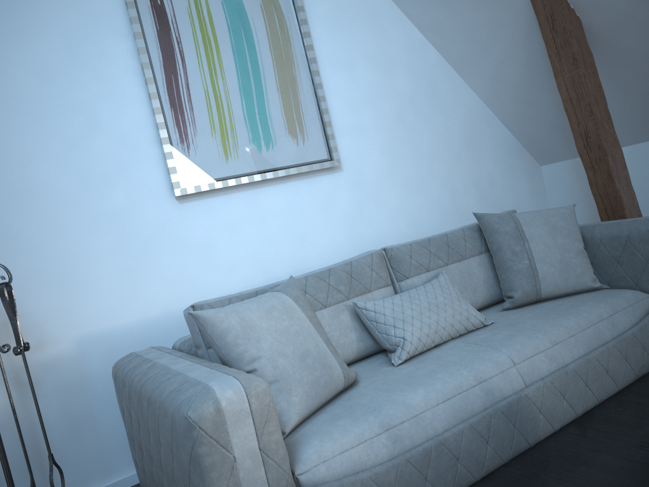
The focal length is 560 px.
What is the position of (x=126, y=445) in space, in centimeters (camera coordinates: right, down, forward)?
(-89, 90, 252)

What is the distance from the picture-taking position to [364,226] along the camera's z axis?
10.7 feet

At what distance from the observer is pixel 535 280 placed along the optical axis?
8.51ft

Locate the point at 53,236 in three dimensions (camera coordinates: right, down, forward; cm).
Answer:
(-117, -3, 243)

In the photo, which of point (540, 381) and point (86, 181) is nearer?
point (540, 381)

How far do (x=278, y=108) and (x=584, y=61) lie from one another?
64.2 inches

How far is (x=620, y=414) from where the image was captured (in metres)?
2.09

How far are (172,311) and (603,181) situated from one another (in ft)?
7.78

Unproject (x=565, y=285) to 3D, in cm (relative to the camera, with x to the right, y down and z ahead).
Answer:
(111, 19, 260)

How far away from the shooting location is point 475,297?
2695mm

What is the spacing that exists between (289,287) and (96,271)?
3.15ft

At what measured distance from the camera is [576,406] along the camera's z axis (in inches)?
83.6

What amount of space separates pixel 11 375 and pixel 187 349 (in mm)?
752

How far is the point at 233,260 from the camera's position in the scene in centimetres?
284

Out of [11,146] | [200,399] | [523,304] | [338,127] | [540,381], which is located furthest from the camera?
[338,127]

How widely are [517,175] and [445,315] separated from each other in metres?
1.99

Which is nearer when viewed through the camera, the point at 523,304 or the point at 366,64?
the point at 523,304

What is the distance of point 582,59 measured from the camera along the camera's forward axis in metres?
2.95

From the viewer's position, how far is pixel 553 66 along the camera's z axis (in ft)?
9.99

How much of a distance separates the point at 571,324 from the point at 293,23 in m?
2.10

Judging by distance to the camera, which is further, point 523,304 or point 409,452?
point 523,304

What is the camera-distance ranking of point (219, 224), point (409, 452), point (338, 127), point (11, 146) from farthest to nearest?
point (338, 127) > point (219, 224) > point (11, 146) > point (409, 452)

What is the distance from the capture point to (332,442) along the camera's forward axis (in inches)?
66.1
